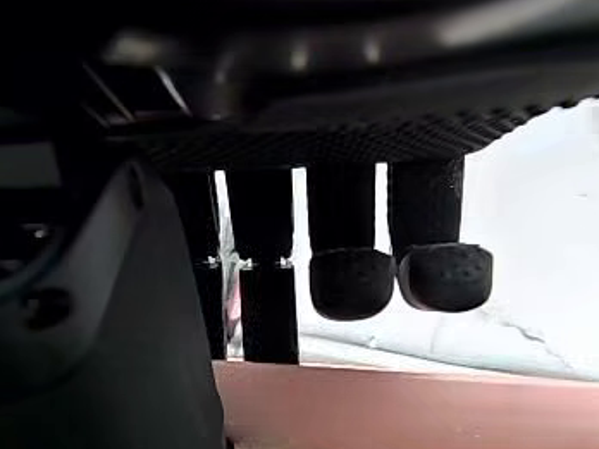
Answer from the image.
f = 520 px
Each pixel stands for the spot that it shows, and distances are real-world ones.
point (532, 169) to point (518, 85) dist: 38.9 cm
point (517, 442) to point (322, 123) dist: 7.2 cm
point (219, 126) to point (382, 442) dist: 6.6 cm
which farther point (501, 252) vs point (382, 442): point (501, 252)
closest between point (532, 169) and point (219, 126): point (219, 126)
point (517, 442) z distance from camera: 9.6 cm
